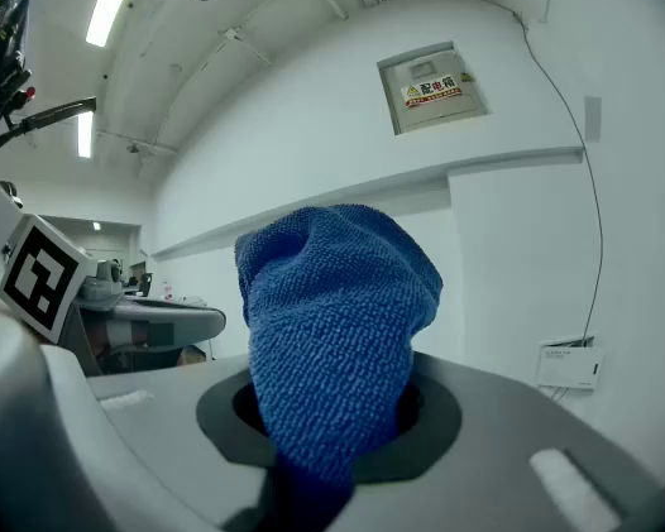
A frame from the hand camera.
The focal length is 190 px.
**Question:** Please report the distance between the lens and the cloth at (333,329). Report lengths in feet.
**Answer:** 0.2

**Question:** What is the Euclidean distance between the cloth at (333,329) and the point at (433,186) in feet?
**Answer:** 3.3

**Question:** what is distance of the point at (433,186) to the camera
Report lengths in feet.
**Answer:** 2.7

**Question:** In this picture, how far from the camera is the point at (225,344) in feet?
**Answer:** 6.1

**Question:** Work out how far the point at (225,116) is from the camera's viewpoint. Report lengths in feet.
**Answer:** 5.2

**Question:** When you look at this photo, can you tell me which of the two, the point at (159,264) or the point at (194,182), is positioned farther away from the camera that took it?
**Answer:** point at (159,264)

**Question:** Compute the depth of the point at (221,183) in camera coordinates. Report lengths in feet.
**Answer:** 5.0

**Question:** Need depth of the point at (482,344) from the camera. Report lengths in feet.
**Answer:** 2.2

